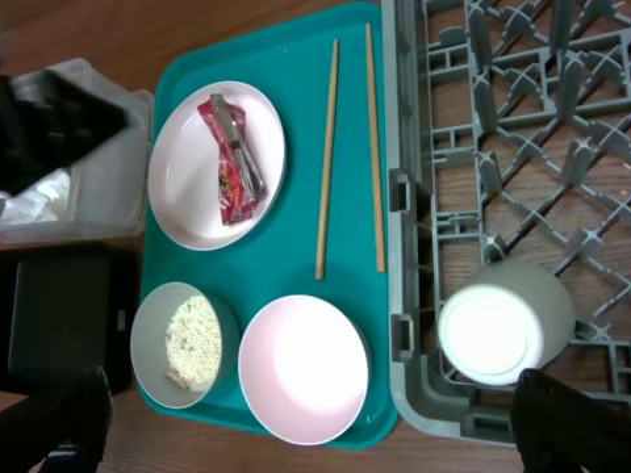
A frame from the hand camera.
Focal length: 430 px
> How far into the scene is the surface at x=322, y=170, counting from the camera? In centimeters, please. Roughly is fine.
~42 cm
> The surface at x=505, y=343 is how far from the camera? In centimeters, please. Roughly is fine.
~23 cm
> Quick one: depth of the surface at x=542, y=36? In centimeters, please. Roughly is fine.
~33 cm
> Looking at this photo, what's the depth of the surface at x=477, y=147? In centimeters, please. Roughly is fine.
~34 cm
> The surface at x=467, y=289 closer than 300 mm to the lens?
Yes
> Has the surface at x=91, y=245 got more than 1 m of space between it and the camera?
No
